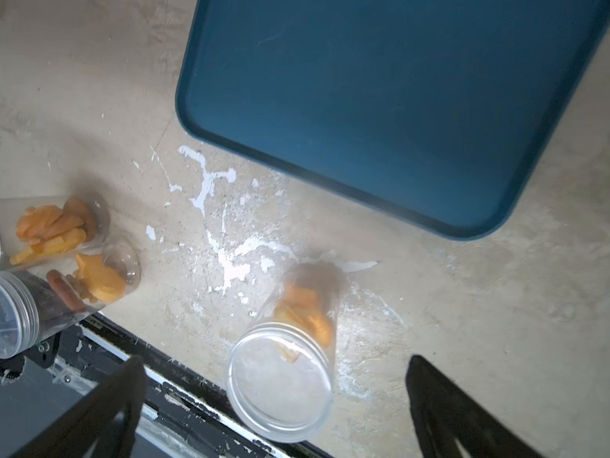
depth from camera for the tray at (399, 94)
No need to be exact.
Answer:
22 cm
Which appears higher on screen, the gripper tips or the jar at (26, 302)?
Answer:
the jar at (26, 302)
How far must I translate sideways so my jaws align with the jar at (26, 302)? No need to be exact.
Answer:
left 20 cm
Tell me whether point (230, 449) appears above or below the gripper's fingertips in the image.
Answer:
below
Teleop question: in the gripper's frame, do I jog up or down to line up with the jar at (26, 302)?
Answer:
down
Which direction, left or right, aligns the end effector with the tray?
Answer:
right
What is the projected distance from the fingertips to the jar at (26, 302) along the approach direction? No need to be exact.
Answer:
10 cm
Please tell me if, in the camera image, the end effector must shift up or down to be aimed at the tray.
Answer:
up
